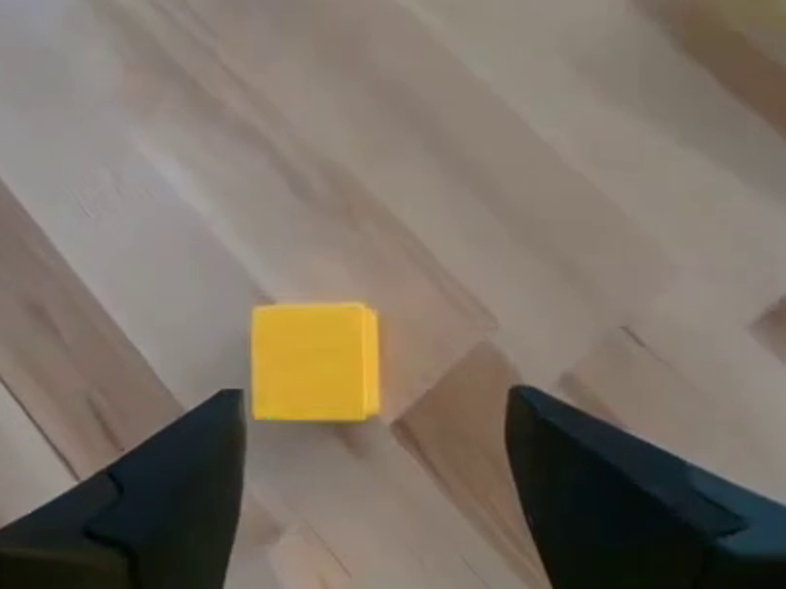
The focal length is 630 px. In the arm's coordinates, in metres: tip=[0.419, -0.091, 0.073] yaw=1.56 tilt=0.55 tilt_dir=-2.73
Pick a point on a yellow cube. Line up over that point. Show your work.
Yellow cube: at (318, 339)
Spot straight below the gripper: (425, 402)
Gap right in the picture ≈ -0.023 m
Gap up in the picture ≈ 0.017 m
Picture right, in the arm's axes = (cos(yaw), sin(yaw)) = (cos(1.56), sin(1.56)) = (0.011, 1.000)
Picture up, in the arm's axes = (-sin(yaw), cos(yaw)) = (-1.000, 0.011)
Move = gap right × picture right + gap up × picture up = -0.023 × (0.011, 1.000) + 0.017 × (-1.000, 0.011) = (-0.017, -0.023) m
New position = tip + move = (0.419, -0.091) + (-0.017, -0.023) = (0.402, -0.114) m
Length of the move = √((-0.017)² + (-0.023)²) = 0.029 m
Lined up before moving (within 0.02 m)? 0.029 ≥ 0.02, so no
